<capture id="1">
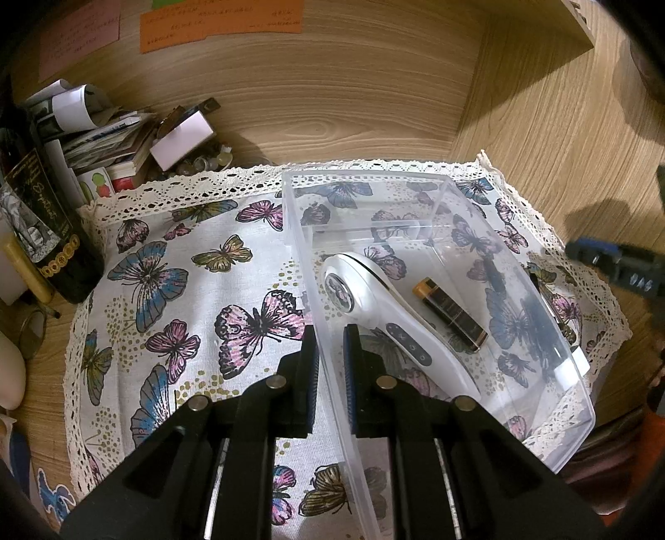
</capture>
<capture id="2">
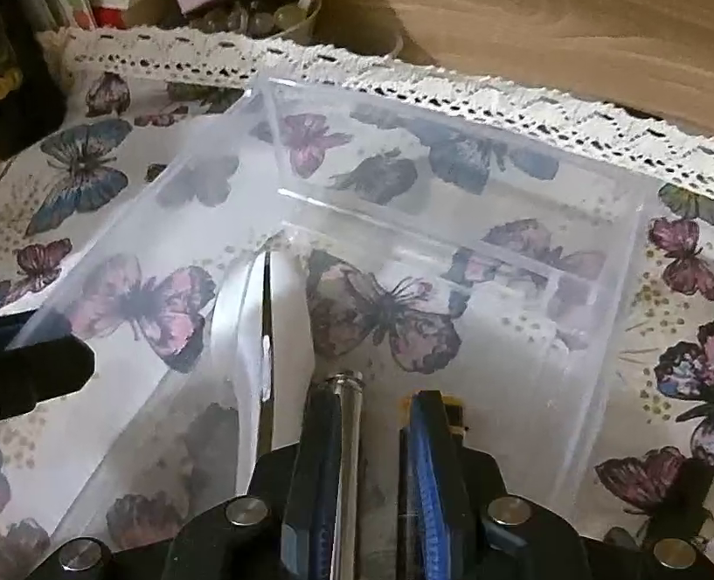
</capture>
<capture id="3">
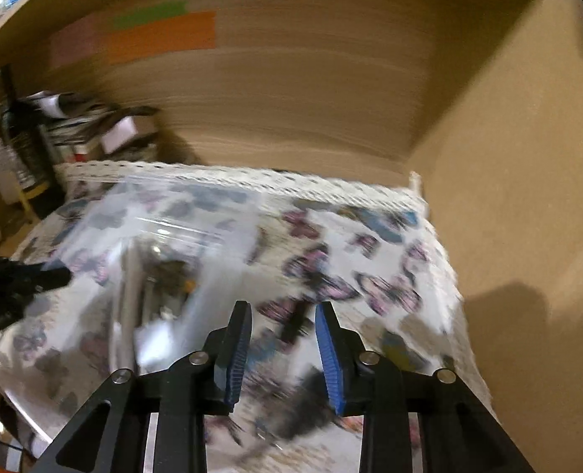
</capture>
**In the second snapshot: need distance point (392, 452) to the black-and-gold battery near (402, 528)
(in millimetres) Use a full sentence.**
Measured point to point, point (392, 452) and the black-and-gold battery near (402, 528) are 30 mm apart.

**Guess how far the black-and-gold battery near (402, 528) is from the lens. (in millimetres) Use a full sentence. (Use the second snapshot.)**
The black-and-gold battery near (402, 528) appears at a camera distance of 171 mm.

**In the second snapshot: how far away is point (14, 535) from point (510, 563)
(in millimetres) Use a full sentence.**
The distance from point (510, 563) to point (14, 535) is 202 mm.

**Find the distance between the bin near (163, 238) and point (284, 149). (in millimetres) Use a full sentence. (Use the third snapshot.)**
The real-world distance between the bin near (163, 238) and point (284, 149) is approximately 238 mm.

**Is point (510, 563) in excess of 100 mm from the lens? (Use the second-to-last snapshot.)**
No

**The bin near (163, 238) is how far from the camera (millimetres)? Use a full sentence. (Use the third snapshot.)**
In camera coordinates, the bin near (163, 238) has a depth of 281 mm.

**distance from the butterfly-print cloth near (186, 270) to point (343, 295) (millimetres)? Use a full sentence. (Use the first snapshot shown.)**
Measured in 3D, the distance from the butterfly-print cloth near (186, 270) to point (343, 295) is 143 mm.

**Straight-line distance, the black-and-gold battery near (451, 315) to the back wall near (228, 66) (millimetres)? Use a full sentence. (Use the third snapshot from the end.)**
The distance from the black-and-gold battery near (451, 315) to the back wall near (228, 66) is 371 mm.

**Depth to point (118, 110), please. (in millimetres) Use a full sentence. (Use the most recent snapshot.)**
Looking through the camera, point (118, 110) is about 344 mm away.

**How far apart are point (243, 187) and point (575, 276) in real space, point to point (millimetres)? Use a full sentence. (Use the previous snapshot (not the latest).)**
Point (575, 276) lies at a distance from point (243, 187) of about 173 mm.

